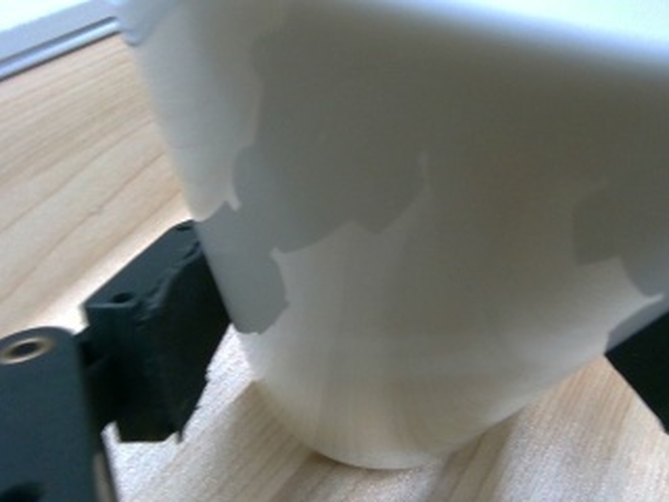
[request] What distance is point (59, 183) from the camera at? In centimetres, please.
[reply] Approximately 15.1 cm.
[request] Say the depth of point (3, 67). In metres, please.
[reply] Approximately 0.175 m.
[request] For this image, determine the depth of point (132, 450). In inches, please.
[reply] Approximately 4.1 in.
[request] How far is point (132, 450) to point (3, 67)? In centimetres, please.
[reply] Approximately 15.1 cm.
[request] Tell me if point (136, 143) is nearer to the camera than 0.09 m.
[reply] No.
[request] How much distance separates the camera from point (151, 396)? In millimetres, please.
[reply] Approximately 74 mm.
